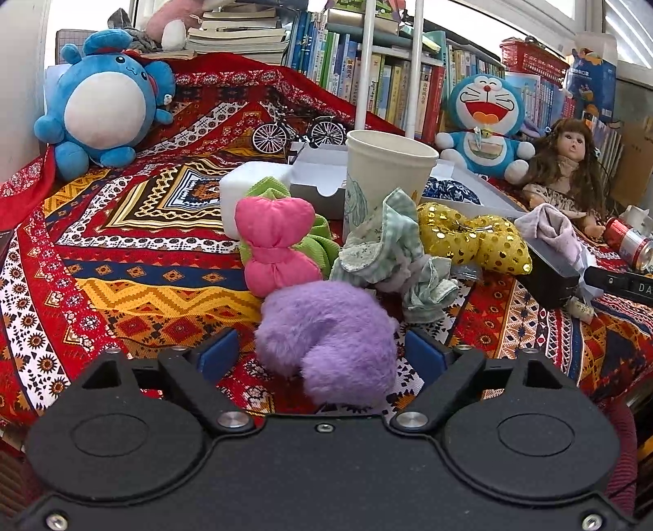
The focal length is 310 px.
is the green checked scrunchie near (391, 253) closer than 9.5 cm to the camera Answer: no
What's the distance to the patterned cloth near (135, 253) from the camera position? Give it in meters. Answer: I'd estimate 0.217 m.
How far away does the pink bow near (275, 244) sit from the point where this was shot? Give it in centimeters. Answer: I'd say 16.8 cm.
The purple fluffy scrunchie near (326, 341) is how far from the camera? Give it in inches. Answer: About 5.4 in from the camera.
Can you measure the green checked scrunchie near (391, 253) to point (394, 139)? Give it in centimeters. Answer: Close to 13.9 cm.
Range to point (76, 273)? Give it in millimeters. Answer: It's 184 mm away.
